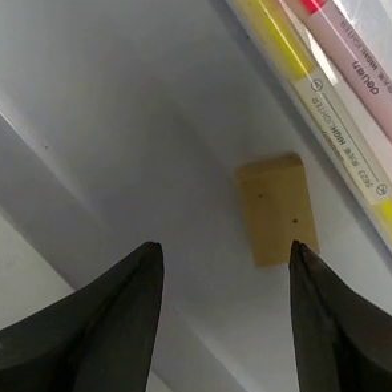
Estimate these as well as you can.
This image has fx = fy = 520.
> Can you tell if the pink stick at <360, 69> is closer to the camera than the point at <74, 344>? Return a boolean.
false
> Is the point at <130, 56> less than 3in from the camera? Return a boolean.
false
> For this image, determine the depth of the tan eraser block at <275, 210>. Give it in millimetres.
163mm
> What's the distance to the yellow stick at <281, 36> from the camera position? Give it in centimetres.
14.7cm
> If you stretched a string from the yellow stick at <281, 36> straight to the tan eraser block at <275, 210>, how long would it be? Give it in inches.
2.1in
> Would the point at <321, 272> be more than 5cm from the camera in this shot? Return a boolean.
true
